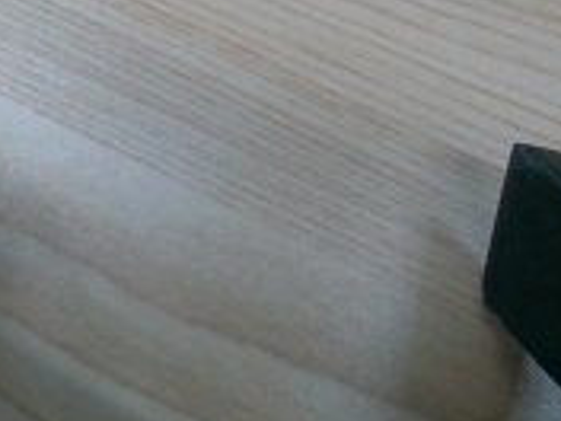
Query: Tell me if point (387, 406) is beyond 20 cm from the camera. Answer yes or no.
Result: no
Query: Which is nearer to us in this shot, point (546, 138) or point (556, 164)?
Result: point (556, 164)
Query: Can you tell how far point (43, 177) is from the camera?
Result: 10.6 cm
Query: What depth does the camera see point (141, 202) at?
Result: 10.7 cm
Query: How far into the scene is point (425, 90), counting from the camera?
Result: 12.3 cm
Query: what is distance of point (62, 342) to the camera
Result: 9.7 cm
Query: Tell me how far it is between point (546, 138) and point (387, 406).
Result: 5.3 cm
Query: So how far is point (425, 90) from point (141, 202)?
Result: 5.2 cm
